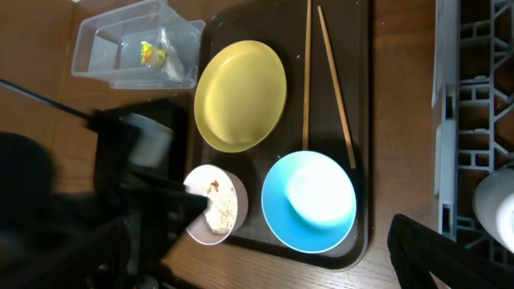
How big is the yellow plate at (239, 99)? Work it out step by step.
Physical size ≈ 18.2 cm
Opposite edges: (240, 42), (240, 151)
Apparent size = 151 − 42 = 109 px
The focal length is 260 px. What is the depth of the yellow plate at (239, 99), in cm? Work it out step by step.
Distance from the camera = focal length × physical size / apparent size = 260 × 18.2 / 109 = 43.4 cm
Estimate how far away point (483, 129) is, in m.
0.26
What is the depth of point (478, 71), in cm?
26.6
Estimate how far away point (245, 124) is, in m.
0.43
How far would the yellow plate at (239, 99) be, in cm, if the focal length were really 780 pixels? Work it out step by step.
Distance from the camera = focal length × physical size / apparent size = 780 × 18.2 / 109 = 130.2 cm
